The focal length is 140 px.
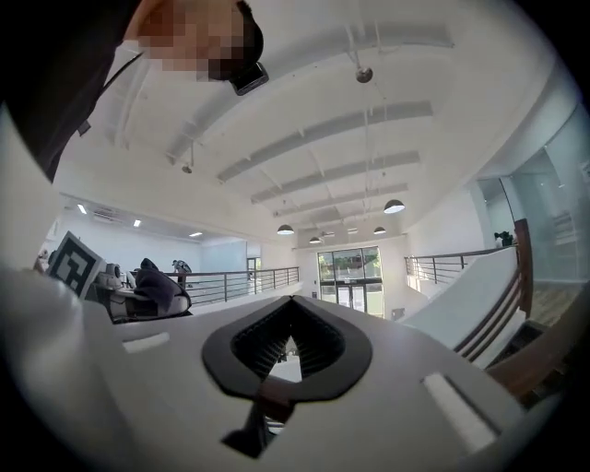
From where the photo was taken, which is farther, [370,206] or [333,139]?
[370,206]

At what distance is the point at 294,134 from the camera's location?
2032 millimetres

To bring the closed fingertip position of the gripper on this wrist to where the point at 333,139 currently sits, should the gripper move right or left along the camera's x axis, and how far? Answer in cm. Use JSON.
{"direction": "right", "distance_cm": 67.2}

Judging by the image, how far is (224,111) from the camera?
1283 mm

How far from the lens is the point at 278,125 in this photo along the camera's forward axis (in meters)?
1.843

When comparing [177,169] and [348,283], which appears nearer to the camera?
[177,169]

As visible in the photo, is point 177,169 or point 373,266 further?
point 373,266

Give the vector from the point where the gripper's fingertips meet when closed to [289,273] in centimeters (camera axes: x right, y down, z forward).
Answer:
(-20.6, 164.9, 565.7)

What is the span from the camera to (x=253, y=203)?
12.961ft

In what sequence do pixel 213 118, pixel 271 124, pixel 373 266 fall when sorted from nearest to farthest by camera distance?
pixel 213 118 < pixel 271 124 < pixel 373 266

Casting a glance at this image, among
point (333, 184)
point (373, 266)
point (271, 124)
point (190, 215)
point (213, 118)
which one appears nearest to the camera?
point (213, 118)

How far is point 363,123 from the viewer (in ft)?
5.443

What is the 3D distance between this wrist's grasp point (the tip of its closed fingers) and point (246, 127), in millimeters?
2497

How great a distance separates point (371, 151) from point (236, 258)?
4.724 m

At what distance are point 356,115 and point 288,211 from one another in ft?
10.797

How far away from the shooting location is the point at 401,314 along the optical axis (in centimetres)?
422.8

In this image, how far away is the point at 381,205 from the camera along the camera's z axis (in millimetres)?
4152

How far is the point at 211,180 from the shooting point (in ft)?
9.206

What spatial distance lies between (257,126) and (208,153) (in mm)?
1067

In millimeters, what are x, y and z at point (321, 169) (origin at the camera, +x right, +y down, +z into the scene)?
(567, -1380, 2834)

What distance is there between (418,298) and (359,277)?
8.144 ft

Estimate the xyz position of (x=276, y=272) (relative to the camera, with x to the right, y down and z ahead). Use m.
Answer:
(-0.687, 1.435, 4.956)

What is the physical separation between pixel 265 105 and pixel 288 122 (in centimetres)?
43.9

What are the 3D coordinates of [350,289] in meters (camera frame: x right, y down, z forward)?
(2.339, 2.387, 5.398)

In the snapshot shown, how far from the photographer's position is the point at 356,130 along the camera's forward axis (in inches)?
70.19

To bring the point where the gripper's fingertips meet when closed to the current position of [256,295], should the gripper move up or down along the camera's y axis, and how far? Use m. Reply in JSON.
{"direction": "down", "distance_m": 1.685}

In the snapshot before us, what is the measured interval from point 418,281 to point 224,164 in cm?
597.2
